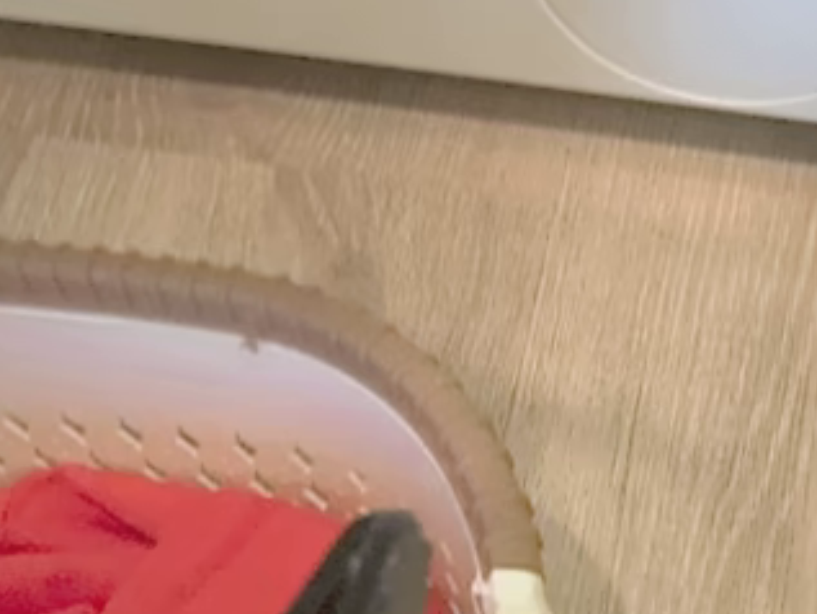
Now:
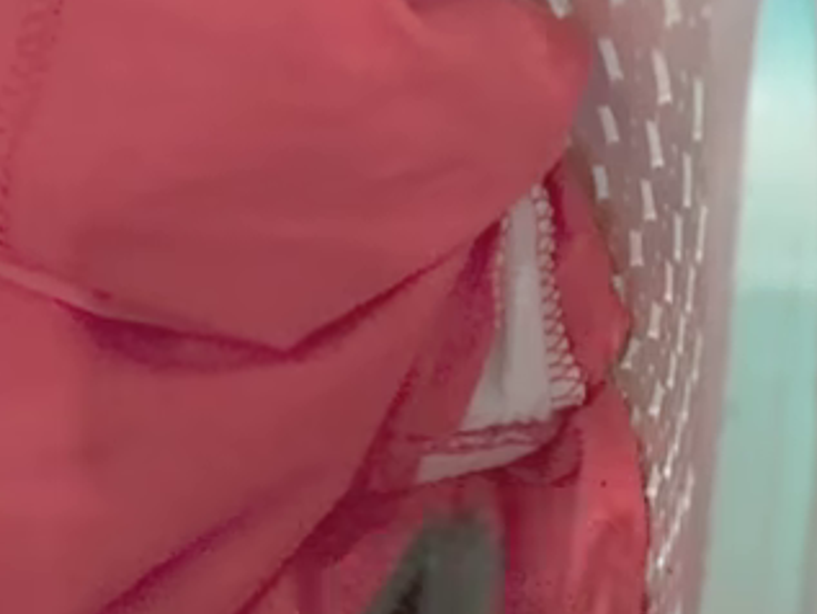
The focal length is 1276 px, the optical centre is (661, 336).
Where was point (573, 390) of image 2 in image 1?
out of view
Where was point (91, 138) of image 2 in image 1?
out of view
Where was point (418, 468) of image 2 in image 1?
out of view
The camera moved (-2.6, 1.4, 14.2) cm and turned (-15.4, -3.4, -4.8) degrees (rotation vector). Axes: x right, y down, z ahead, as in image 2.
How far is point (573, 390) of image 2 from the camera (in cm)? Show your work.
Same point in image 1: out of view, so can't triangulate
Depth by eye ~ 18.3 cm
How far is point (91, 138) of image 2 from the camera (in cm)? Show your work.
Same point in image 1: out of view, so can't triangulate
Depth by eye ~ 13.6 cm
